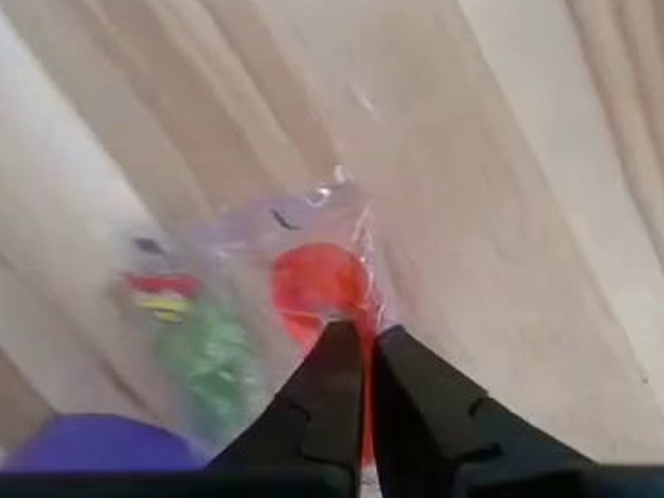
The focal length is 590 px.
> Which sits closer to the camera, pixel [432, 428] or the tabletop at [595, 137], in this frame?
pixel [432, 428]
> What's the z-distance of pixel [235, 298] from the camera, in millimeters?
about 156 mm
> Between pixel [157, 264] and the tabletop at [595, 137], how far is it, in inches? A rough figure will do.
about 4 in
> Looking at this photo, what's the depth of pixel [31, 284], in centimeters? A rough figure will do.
about 17 cm
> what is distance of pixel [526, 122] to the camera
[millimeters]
about 116 mm
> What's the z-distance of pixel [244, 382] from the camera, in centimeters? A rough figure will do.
about 17 cm
